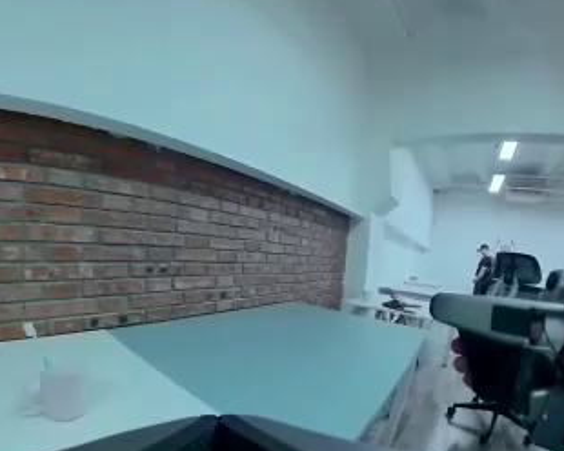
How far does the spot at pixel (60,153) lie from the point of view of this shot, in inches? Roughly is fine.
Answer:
25 inches
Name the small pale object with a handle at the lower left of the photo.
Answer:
A mug
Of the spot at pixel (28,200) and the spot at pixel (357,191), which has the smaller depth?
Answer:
The spot at pixel (28,200)
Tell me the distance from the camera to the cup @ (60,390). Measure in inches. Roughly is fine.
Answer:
11 inches
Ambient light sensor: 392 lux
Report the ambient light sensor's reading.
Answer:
The ambient light sensor reads 392 lux.
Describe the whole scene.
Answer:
A bright indoor workspace has a long pale table beside a brick wall, with a mug standing on it. Black office chairs are on the right, and a person in dark clothes stands in the background. Long ceiling lights shine over the far part of the room.
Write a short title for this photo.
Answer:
Workspace beside a brick wall
